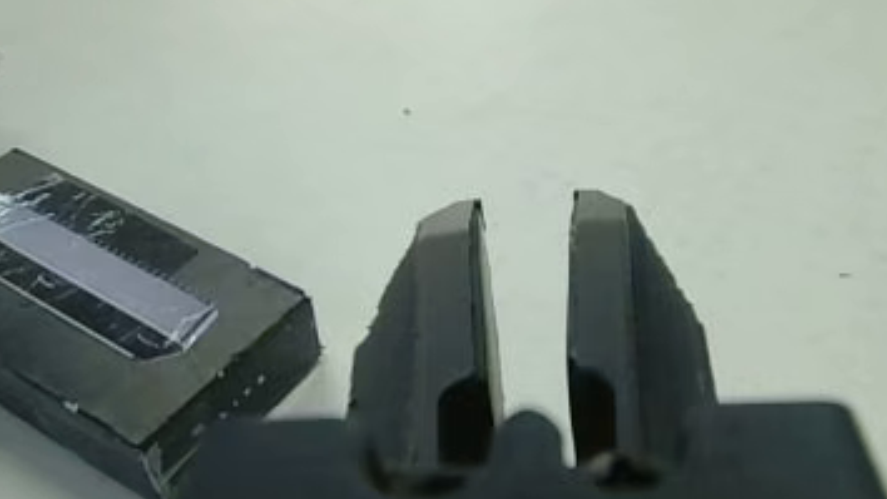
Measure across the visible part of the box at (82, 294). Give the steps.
True span: about 6.0 cm
Opposite edges: (9, 407), (137, 210)
Span in the image = sqrt((137 - 9)^2 + (407 - 210)^2) = 235 px
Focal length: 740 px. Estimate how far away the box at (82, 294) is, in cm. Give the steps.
Distance = focal length * true span / span in the image = 740 * 6.0 / 235 = 18.9 cm
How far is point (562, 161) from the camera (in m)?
0.29
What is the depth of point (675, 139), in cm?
30.4
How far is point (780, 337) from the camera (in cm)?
22.3
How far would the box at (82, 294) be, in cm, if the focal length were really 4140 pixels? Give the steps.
Distance = focal length * true span / span in the image = 4140 * 6.0 / 235 = 105.7 cm
